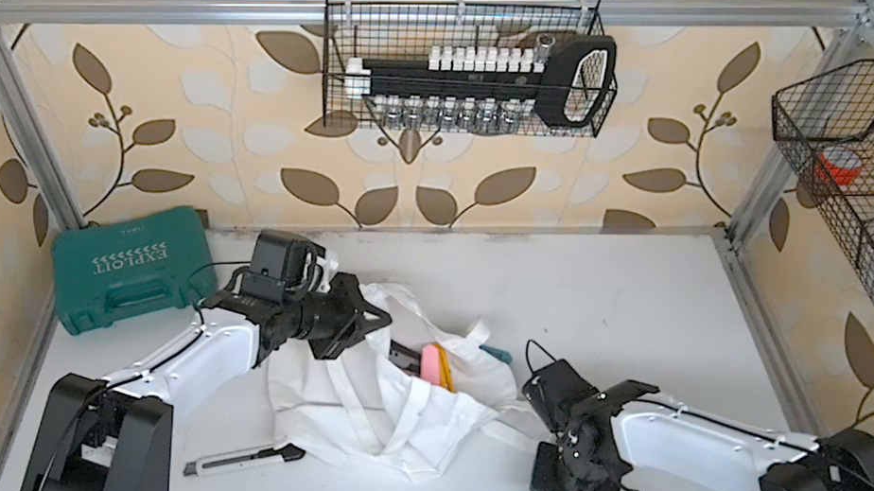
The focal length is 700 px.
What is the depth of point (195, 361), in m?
0.597
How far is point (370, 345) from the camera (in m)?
0.869
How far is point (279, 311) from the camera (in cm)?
72.0
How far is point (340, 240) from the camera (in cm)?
122.6
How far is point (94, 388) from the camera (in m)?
0.518
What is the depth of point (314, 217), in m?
1.243
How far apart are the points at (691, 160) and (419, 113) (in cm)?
53.7
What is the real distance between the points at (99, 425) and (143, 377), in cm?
4.9
